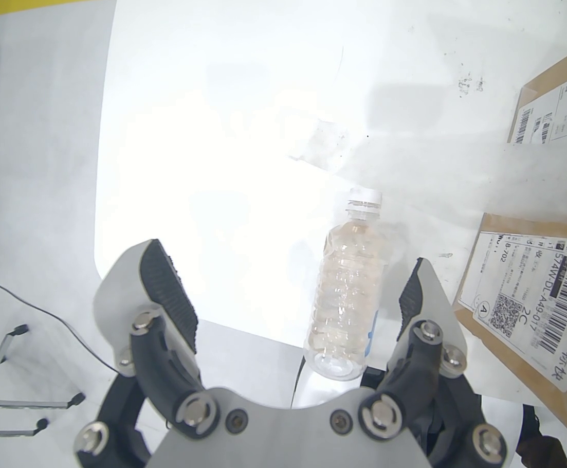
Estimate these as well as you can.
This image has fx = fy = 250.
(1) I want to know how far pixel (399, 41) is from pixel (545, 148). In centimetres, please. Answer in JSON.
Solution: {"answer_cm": 16.2}
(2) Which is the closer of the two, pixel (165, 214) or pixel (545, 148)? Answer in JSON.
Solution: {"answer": "pixel (545, 148)"}
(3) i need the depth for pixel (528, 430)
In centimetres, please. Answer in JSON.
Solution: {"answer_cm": 58.2}
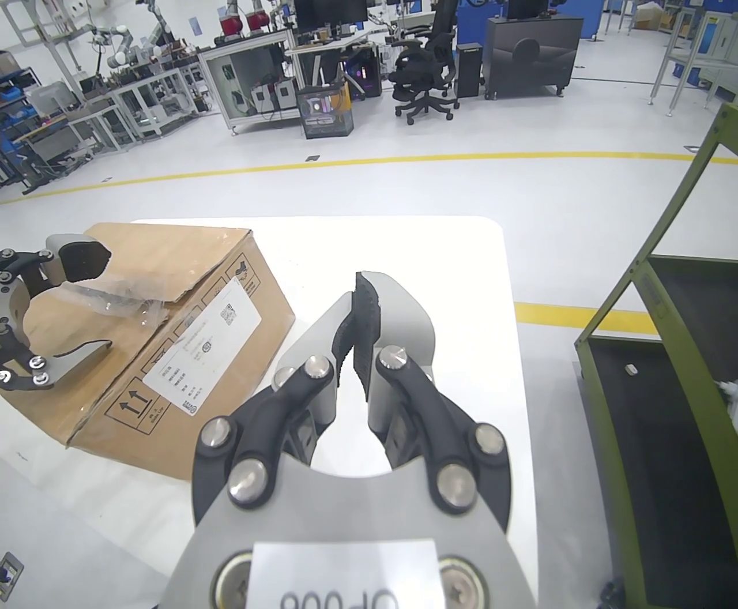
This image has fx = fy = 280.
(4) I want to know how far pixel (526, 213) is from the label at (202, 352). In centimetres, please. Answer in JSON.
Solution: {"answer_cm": 168.3}
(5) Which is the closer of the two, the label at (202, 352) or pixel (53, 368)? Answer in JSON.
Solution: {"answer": "pixel (53, 368)"}
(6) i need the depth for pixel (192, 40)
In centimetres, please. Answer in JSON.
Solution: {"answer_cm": 433.8}
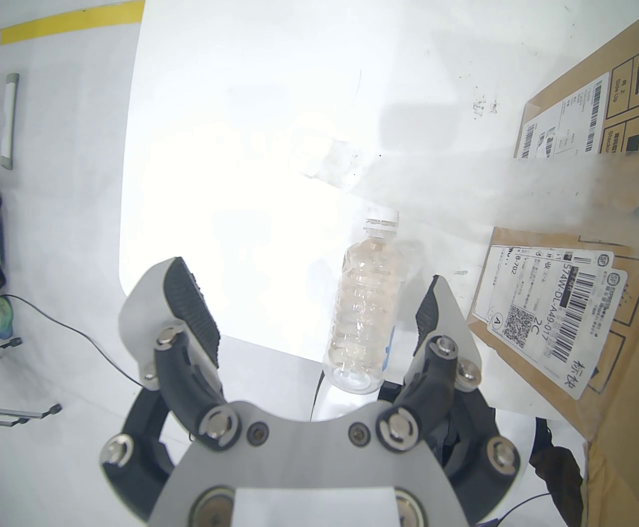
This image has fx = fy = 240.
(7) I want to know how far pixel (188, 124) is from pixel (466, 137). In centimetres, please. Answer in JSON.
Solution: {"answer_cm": 30.9}
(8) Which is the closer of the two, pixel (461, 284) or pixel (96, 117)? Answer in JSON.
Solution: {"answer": "pixel (461, 284)"}
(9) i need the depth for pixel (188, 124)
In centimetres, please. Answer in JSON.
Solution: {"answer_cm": 27.7}
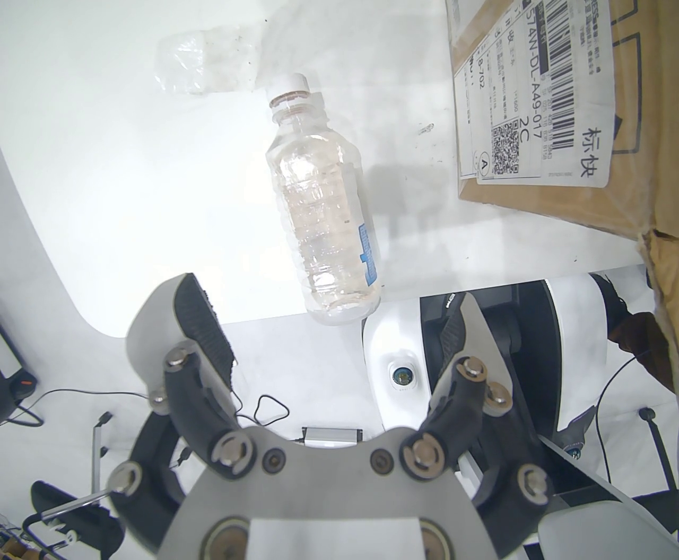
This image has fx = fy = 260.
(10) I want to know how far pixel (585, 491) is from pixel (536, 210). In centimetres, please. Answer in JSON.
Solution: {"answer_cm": 68.4}
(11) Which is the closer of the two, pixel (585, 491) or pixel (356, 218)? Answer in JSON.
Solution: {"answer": "pixel (356, 218)"}
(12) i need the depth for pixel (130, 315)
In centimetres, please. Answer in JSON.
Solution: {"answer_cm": 29.8}
